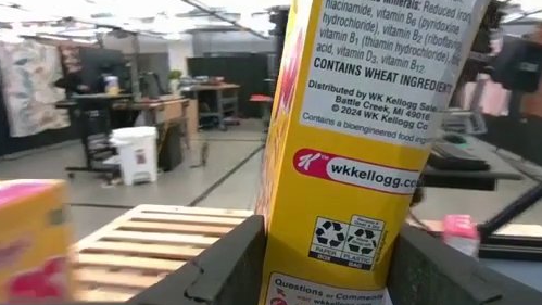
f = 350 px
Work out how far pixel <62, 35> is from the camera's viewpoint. 5217 mm.
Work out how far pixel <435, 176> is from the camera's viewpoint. 1006 mm.
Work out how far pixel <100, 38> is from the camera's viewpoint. 5239 mm.
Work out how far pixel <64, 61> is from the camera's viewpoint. 5432 mm.
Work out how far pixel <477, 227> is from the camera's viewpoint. 632 mm.
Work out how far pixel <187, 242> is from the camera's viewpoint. 364 mm.
